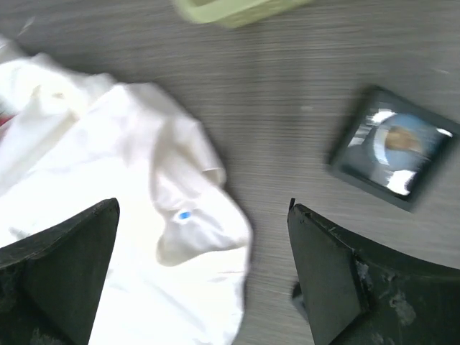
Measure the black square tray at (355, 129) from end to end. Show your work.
True size ≈ 7.1 cm
Opposite edges: (372, 194), (417, 104)
Size in the image = √((417 - 372)² + (194 - 104)²) = 101 px
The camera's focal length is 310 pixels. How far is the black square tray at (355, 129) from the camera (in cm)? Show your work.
Distance = focal length · true size / size in the image = 310 · 7.1 / 101 = 21.8 cm
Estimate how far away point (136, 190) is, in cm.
25.4
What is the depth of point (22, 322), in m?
0.073
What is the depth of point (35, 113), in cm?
26.1
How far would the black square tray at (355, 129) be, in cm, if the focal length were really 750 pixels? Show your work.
Distance = focal length · true size / size in the image = 750 · 7.1 / 101 = 52.7 cm
